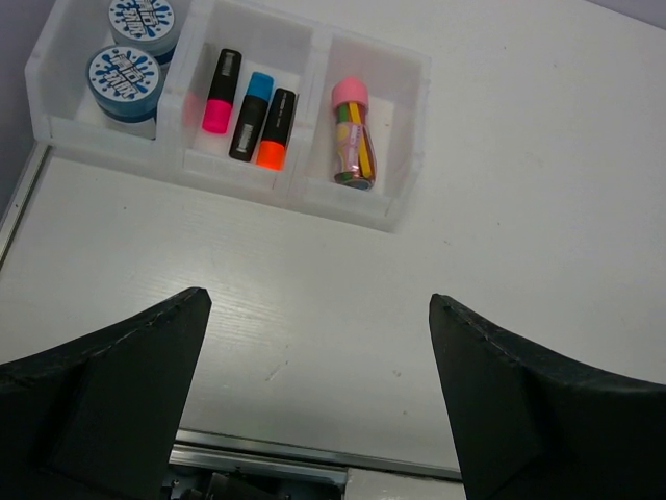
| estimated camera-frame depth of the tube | 17.1 in |
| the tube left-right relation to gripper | right |
